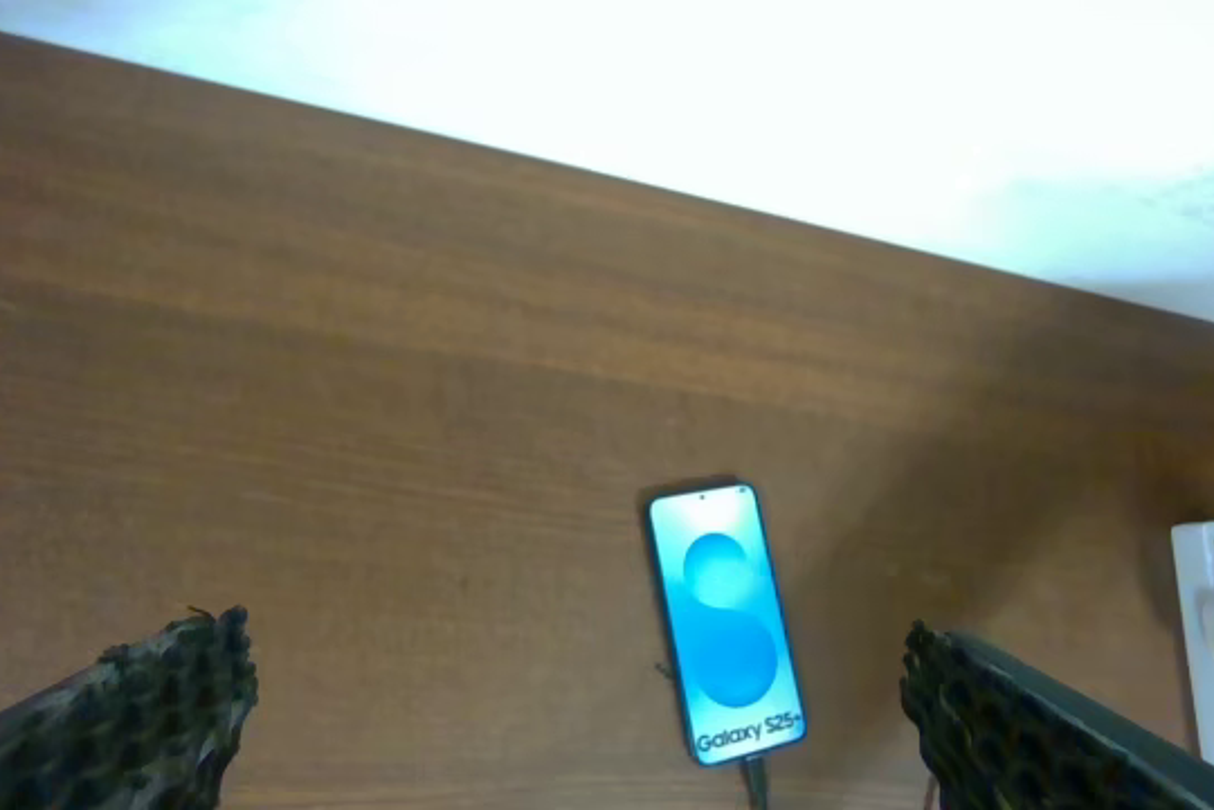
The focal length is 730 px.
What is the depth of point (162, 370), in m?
0.399
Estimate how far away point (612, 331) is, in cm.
48.3
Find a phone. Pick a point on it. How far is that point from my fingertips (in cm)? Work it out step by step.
Where the fingertips would meet: at (586, 664), depth ≈ 9.5 cm
Phone: at (743, 712), depth ≈ 43.3 cm
Forward = object depth - fingertip depth = 43.3 - 9.5 = 33.8 cm
Right of the fingertips ≈ 9.0 cm
Down from the fingertips ≈ 14.8 cm
Total distance = sqrt(forward^2 + right^2 + down^2) = sqrt(33.8^2 + 9.0^2 + 14.8^2) = 38.0 cm
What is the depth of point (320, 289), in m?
0.435
